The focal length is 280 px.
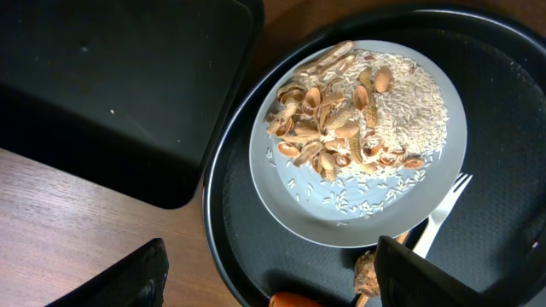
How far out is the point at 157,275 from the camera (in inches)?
3.45

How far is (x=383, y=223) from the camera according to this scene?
10.83 inches

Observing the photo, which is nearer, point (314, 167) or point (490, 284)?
point (314, 167)

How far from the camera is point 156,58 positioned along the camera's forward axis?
0.771 ft

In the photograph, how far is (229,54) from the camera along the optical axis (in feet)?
0.770

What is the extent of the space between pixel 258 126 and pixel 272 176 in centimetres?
5.1

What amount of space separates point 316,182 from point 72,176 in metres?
0.239

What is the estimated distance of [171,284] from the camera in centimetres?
30.4

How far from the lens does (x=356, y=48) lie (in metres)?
0.216

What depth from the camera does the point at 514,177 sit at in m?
0.270

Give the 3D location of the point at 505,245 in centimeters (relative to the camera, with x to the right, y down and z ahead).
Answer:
(24.8, 9.7, 29.3)

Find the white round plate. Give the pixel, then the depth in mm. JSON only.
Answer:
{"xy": [290, 196], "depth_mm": 268}

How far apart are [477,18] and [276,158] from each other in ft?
0.633

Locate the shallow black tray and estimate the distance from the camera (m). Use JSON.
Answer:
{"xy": [112, 85], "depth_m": 0.241}

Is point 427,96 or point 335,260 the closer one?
point 427,96

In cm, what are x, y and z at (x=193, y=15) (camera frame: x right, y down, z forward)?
(-6.5, -11.4, 22.6)

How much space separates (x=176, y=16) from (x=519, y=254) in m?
0.417

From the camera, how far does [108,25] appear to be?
0.227 metres

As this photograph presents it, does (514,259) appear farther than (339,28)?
Yes
